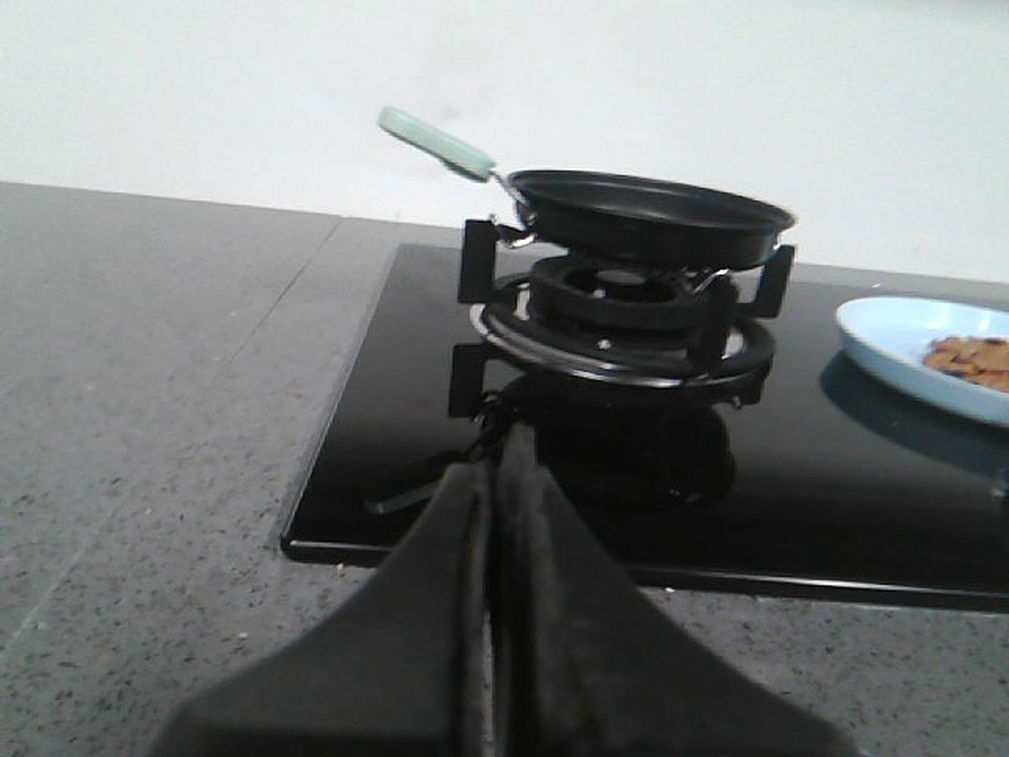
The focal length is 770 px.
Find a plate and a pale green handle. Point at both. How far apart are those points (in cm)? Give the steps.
Plate: at (888, 331), depth ≈ 53.3 cm
Pale green handle: at (398, 122), depth ≈ 36.5 cm
Gap across the image ≈ 32.7 cm
Depth gap = 53.3 − 36.5 = 16.8 cm
Total distance = √(gap across the image² + depth gap²) = √(32.7² + 16.8²) = 36.8 cm
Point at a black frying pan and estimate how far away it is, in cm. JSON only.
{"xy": [632, 220], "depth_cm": 37.4}
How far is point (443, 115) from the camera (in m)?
0.690
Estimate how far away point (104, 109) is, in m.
0.677
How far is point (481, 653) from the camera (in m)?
0.086
